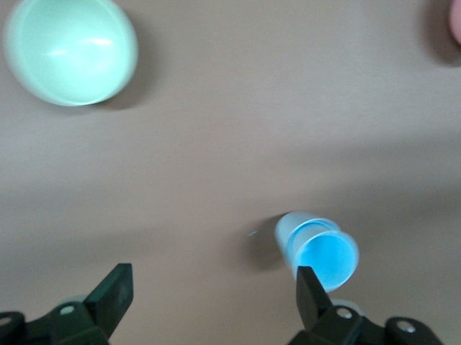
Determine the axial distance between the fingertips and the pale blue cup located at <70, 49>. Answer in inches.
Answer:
Roughly 8.7 inches ahead of the tips.
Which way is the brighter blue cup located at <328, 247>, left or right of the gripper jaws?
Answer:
Pretty sure it's right.
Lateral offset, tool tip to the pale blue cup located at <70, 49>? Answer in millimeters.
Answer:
204 millimeters left.
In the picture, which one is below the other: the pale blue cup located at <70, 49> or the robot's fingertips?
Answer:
The robot's fingertips appear below the pale blue cup located at <70, 49> in the picture.
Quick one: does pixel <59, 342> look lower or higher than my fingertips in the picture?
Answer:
In the picture, pixel <59, 342> appears lower than the fingertips.
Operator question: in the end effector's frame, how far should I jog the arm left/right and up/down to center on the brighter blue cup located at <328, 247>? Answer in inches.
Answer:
You'd move 5.4 inches right and 2.0 inches down.
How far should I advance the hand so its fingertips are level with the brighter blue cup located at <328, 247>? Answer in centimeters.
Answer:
19.7 centimeters along the approach axis.
